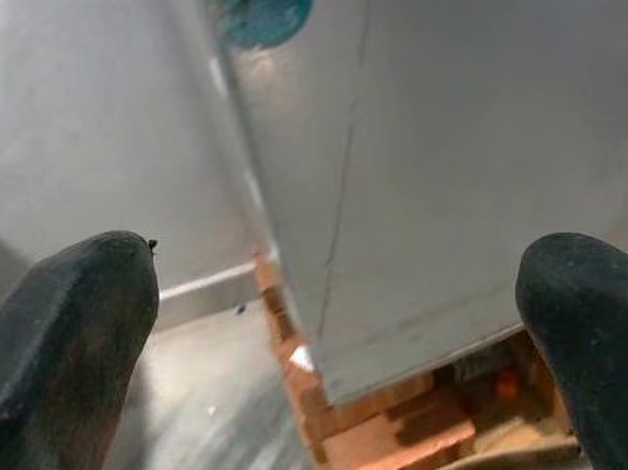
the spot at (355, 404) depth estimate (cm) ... 85.2
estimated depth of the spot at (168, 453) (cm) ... 96.8
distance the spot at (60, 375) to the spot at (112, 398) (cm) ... 2.0
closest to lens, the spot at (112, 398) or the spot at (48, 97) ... spot at (112, 398)
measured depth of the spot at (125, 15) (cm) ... 86.8
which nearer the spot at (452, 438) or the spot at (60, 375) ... spot at (60, 375)
